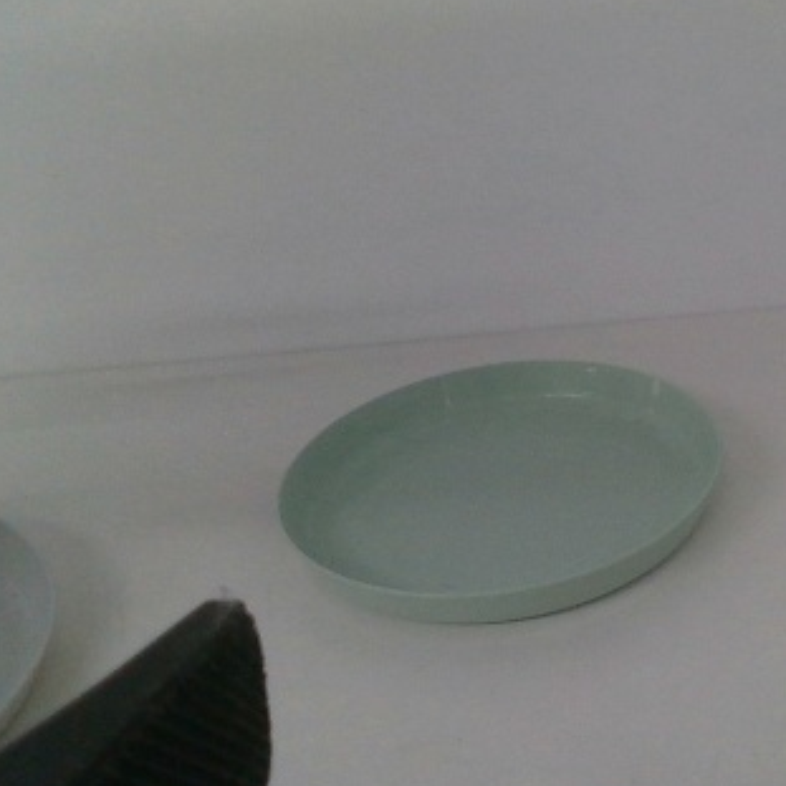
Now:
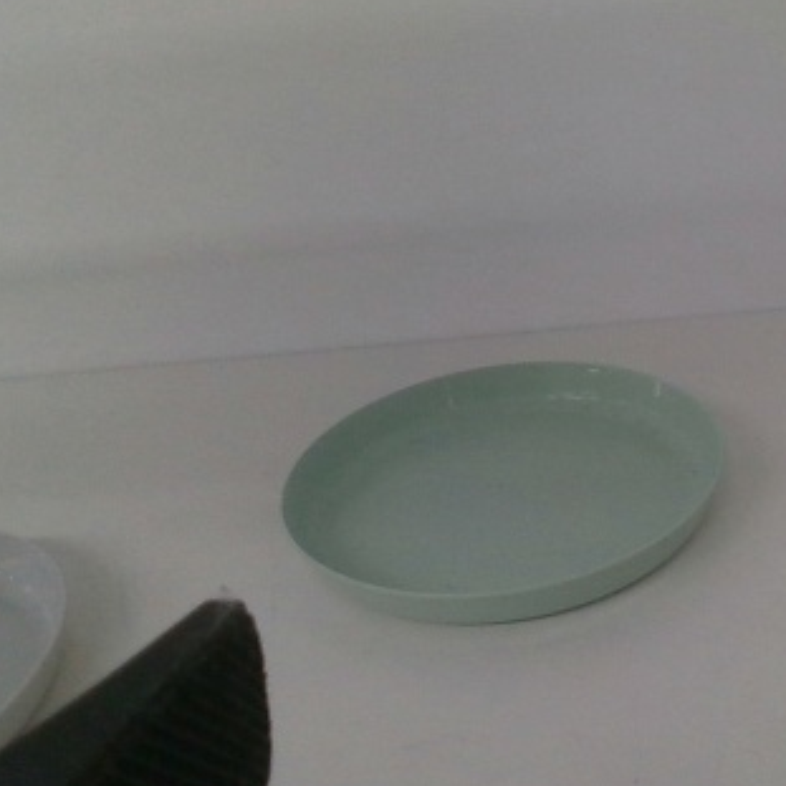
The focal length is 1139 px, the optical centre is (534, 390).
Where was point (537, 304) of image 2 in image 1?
[534, 302]
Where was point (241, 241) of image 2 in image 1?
[237, 239]
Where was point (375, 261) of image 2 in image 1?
[371, 259]
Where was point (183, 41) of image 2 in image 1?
[177, 39]
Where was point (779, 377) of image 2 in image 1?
[777, 375]
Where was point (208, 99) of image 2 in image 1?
[203, 97]
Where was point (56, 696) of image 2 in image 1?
[51, 697]
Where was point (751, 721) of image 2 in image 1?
[750, 721]
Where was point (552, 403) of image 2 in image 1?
[549, 401]
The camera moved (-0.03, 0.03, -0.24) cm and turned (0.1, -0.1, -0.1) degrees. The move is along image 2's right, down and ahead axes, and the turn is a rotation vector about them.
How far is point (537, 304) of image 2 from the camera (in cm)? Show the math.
Same point in image 1: (534, 302)
Lens distortion: small
Without the rotation = (534, 302) rotated by (-0.1, 0.1, 0.1) degrees = (536, 304)
Shift in x = 536 - 537 = -1 px, too small to triangulate
Depth by eye ≈ 63.5 cm
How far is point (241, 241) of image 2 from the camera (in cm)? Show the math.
Same point in image 1: (237, 239)
Lens distortion: small
Without the rotation = (237, 239) rotated by (-0.1, 0.1, 0.1) degrees = (239, 241)
Shift in x = 239 - 241 = -2 px, too small to triangulate
Depth by eye ≈ 62.4 cm
